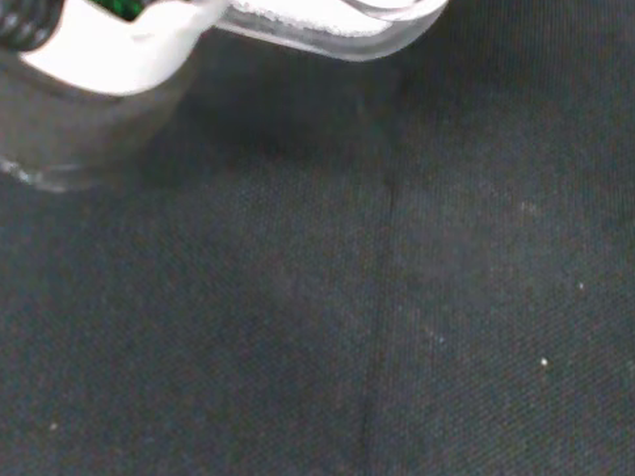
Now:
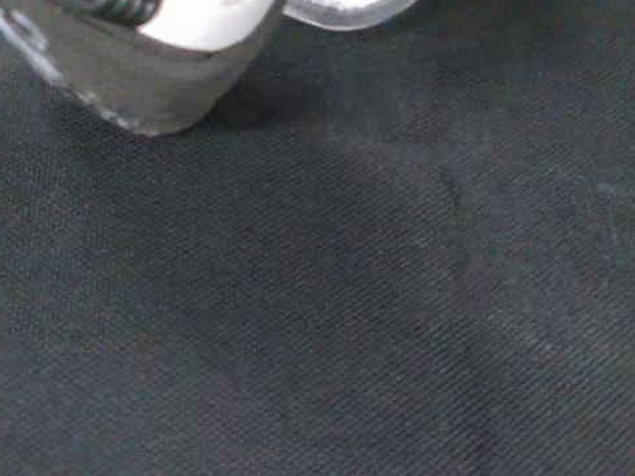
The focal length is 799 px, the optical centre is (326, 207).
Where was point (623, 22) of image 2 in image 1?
[586, 55]
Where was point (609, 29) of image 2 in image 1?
[571, 59]
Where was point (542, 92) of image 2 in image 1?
[498, 111]
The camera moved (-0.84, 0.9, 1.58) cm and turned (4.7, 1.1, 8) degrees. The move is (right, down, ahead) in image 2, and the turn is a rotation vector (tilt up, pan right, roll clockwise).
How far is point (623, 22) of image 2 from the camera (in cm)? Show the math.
Same point in image 1: (586, 55)
Lens distortion: small
Corrected for the turn = (586, 55) rotated by (-4.7, -1.1, -8) degrees = (547, 90)
Parallax in x = 547 - 623 = -76 px
Pixels from centre = 547 - 326 = 221 px
Depth = (focal length * move right - pixels from centre * move ahead) / parallax = (799 * (-0.84) - 221 * 1.58) / (-76) = (-671.16 - 349.18) / (-76) = -1020.34 / (-76) = 13.4 cm
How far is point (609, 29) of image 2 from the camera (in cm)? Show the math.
Same point in image 1: (571, 59)
Lens distortion: small
Corrected for the turn = (571, 59) rotated by (-4.7, -1.1, -8) degrees = (533, 96)
Parallax in x = 533 - 609 = -76 px
Pixels from centre = 533 - 326 = 207 px
Depth = (focal length * move right - pixels from centre * move ahead) / parallax = (799 * (-0.84) - 207 * 1.58) / (-76) = (-671.16 - 327.06) / (-76) = -998.22 / (-76) = 13.1 cm
